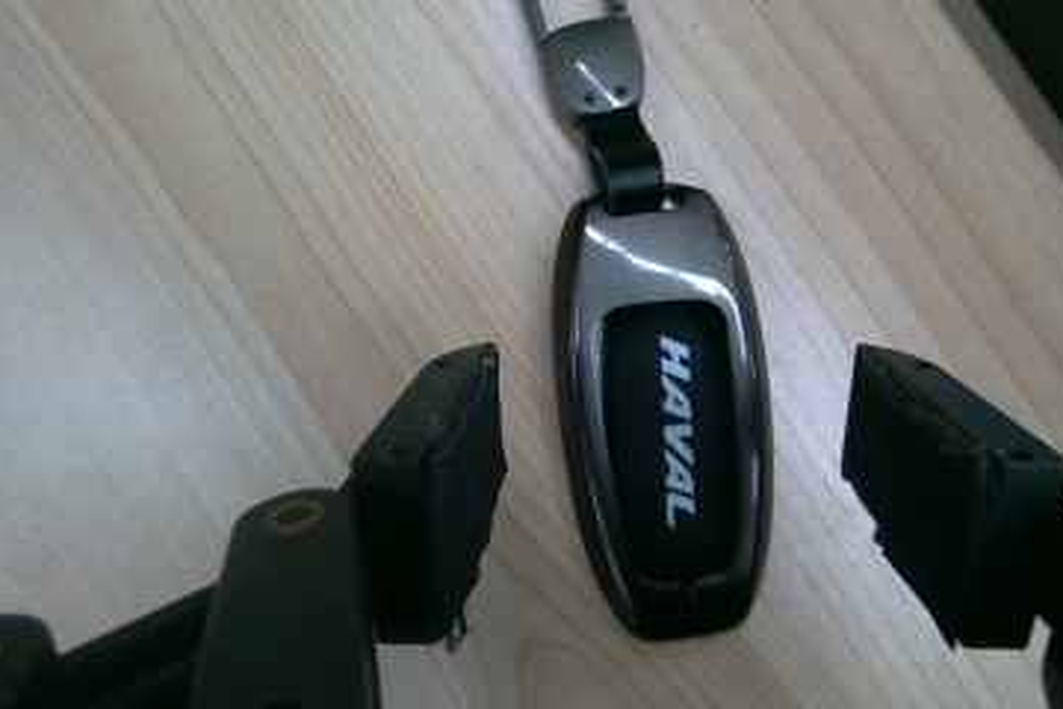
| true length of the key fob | 3 in. |
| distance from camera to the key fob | 5 in. |
